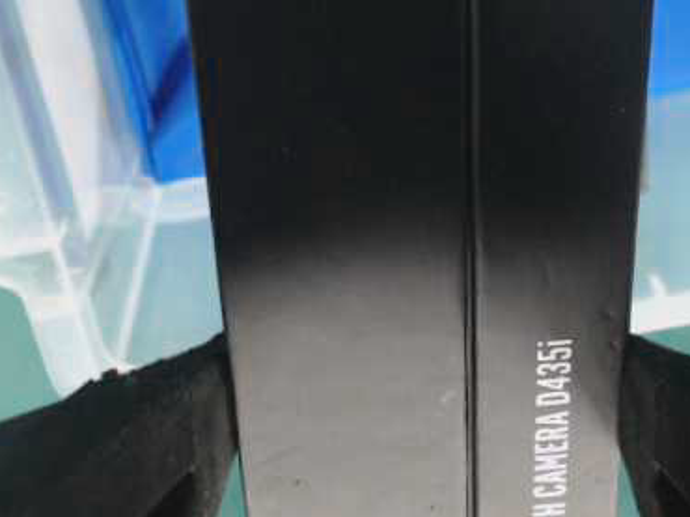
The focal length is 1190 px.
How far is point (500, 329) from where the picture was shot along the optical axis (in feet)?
0.488

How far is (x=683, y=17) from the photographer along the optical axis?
0.432 meters

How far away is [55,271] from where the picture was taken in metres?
0.319

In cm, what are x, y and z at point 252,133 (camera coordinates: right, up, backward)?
(-1.0, 1.4, -13.7)

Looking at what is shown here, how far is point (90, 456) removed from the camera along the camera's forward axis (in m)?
0.111

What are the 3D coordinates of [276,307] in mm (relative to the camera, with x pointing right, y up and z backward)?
(-8, -6, -147)

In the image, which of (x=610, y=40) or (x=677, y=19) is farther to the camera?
(x=677, y=19)

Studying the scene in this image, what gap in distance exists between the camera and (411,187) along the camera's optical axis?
0.462 feet

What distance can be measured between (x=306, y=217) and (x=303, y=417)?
28mm

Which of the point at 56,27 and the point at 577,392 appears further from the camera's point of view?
the point at 56,27

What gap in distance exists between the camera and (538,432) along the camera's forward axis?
155 mm

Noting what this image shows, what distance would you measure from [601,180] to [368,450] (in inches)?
1.83

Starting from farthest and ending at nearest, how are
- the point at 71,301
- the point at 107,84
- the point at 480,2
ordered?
the point at 107,84 → the point at 71,301 → the point at 480,2

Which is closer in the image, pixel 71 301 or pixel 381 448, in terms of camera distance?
pixel 381 448

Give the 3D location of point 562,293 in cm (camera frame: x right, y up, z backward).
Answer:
(2.7, -0.4, -14.7)

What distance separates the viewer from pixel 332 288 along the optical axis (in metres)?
0.146

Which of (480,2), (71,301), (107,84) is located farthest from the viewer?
(107,84)

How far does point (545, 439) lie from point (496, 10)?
5.7 cm

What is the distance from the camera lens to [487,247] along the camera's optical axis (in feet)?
0.473

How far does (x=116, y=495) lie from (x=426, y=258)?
4.9cm

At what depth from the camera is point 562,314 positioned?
0.486 ft
